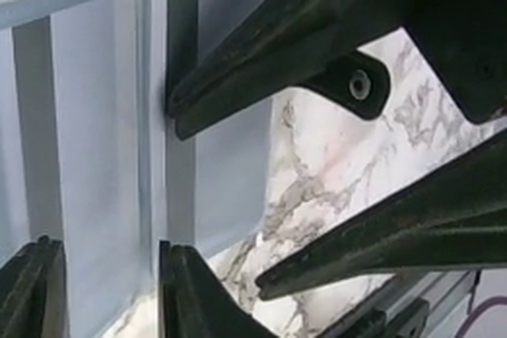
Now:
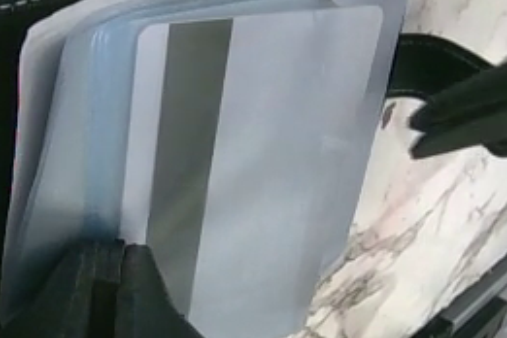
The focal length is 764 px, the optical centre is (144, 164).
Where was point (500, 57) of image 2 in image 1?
[395, 52]
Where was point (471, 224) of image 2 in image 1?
hidden
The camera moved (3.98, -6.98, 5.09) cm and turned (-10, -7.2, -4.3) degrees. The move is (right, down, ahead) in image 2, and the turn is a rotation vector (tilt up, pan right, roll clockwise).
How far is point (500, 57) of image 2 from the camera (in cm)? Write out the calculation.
Same point in image 1: (395, 52)
Lens distortion: small
With the camera's turn undone = (395, 52) rotated by (10, 7.2, 4.3) degrees = (534, -74)
Disparity in y = -74 - 57 = -131 px
Pixels from centre = -74 - 164 = -238 px
Depth = (focal length · move down - pixels from centre · move ahead) / disparity = (764 · (-6.98) - (-238) · 5.09) / (-131) = (-5332.72 - (-1211.42)) / (-131) = -4121.3 / (-131) = 31.5 cm
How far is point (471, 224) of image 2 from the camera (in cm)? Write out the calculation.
Same point in image 1: hidden, so can't triangulate
Estimated depth ≈ 39.0 cm
